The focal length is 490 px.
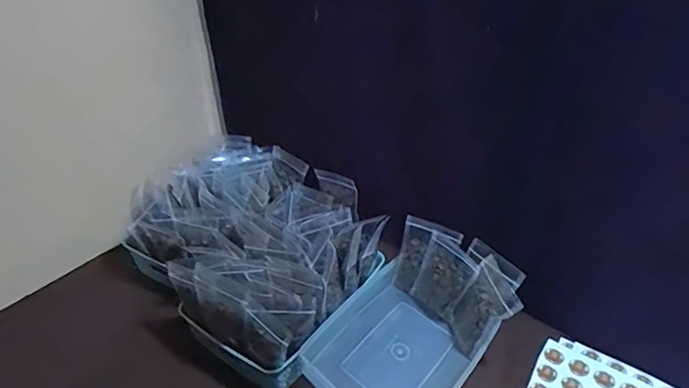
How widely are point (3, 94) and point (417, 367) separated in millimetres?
671

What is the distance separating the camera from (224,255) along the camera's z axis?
2.621 feet

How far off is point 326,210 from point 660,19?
595mm

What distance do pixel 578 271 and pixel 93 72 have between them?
0.794 metres

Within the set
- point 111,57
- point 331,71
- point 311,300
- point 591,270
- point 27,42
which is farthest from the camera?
point 331,71

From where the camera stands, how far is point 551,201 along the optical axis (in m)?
0.856

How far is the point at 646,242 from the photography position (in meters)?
0.809

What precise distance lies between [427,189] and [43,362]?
2.538ft

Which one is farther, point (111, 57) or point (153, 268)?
point (153, 268)

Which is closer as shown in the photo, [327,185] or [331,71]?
[327,185]

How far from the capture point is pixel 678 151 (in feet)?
2.519

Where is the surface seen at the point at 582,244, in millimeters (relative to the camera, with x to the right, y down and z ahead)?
(408, 87, 848)

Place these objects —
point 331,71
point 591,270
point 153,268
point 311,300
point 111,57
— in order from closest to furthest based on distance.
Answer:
point 111,57
point 311,300
point 591,270
point 153,268
point 331,71

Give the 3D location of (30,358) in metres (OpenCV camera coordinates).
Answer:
(-0.570, 0.298, 0.896)

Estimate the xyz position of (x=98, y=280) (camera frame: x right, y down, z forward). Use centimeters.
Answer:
(-49.3, 17.3, 98.9)

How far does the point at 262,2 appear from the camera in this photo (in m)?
1.368

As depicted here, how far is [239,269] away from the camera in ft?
2.613

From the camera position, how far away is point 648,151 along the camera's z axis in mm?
787

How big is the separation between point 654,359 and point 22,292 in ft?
3.672

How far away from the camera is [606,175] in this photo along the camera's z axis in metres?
0.815

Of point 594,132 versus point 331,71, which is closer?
point 594,132

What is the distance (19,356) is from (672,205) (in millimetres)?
1148

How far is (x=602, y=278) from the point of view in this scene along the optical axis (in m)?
0.842
